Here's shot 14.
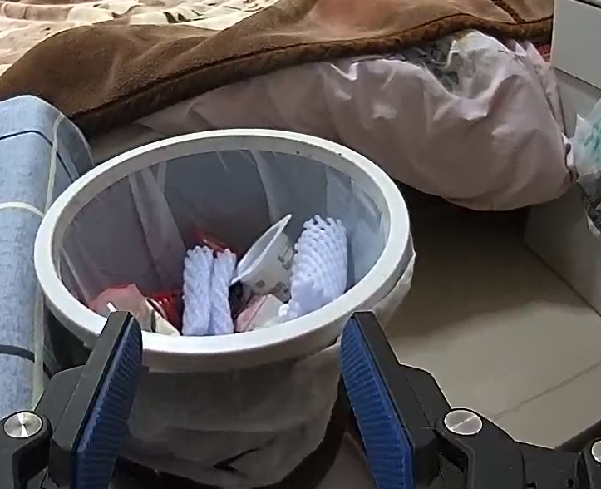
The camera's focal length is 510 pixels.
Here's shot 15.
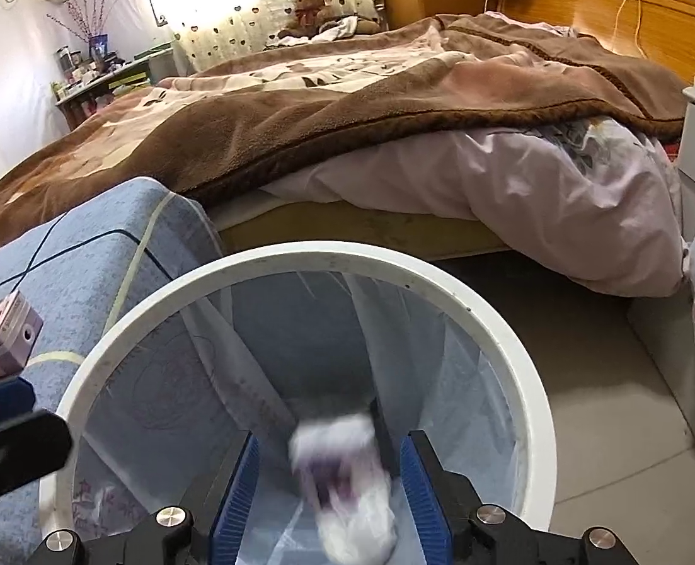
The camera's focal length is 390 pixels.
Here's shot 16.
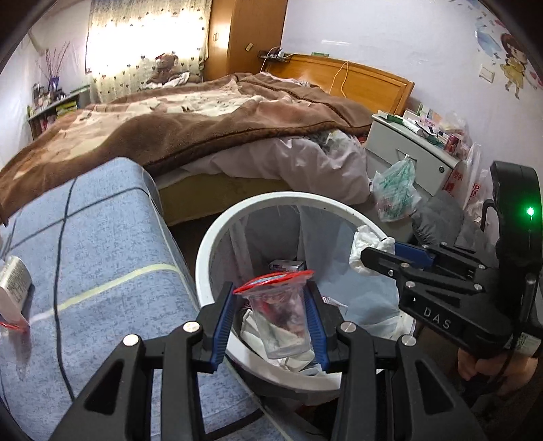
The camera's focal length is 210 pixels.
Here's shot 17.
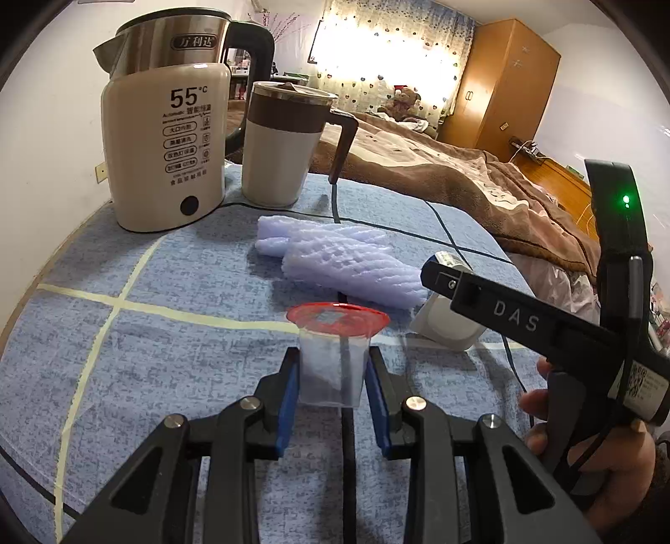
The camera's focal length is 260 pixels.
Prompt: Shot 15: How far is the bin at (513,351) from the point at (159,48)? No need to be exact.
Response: Roughly 112 inches

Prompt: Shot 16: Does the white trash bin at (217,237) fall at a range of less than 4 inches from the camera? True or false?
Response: False

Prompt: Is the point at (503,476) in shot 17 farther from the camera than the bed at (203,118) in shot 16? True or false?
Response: False

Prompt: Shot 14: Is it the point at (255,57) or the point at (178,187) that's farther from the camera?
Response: The point at (255,57)

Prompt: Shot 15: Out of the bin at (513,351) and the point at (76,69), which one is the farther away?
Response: The point at (76,69)

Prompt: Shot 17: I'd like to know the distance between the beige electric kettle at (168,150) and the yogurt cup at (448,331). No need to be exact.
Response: Roughly 11 inches

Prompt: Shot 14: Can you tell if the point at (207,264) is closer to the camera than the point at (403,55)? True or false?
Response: True

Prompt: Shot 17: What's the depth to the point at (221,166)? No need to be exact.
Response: Roughly 9 inches

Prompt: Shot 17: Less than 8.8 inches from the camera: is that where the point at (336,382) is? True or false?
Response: True

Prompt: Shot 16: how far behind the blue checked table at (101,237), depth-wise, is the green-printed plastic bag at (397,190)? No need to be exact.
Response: Roughly 19 inches

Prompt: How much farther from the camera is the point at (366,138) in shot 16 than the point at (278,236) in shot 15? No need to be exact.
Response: 10 inches

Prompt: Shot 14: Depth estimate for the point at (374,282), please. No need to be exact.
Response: Roughly 11 inches

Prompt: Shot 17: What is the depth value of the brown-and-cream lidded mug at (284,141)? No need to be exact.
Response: Roughly 9 inches

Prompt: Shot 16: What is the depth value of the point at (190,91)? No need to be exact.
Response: Roughly 52 inches

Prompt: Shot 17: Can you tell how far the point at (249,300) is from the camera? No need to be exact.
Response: Roughly 7 inches

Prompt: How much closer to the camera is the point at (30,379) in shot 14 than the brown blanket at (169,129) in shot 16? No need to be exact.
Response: 9 inches

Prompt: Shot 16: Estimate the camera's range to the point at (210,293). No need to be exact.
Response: Roughly 6 inches

